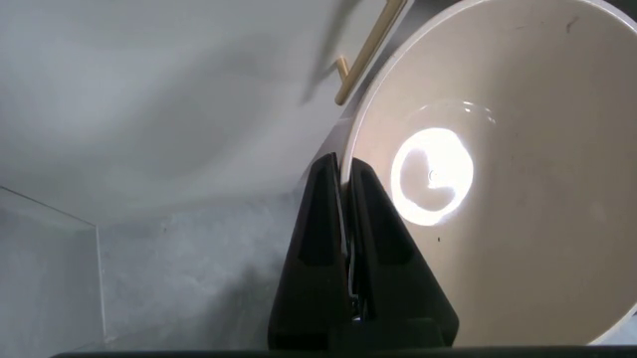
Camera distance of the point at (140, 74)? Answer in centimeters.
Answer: Roughly 27.7 cm.
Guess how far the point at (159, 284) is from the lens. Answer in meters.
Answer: It's 0.734 m away.
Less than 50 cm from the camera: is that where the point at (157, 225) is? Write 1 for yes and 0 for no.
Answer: 0
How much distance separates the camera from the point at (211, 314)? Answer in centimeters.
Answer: Roughly 74.8 cm.
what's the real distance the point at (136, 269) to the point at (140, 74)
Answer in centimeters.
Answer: approx 59.4 cm
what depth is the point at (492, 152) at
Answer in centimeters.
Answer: Maybe 18.6 cm.
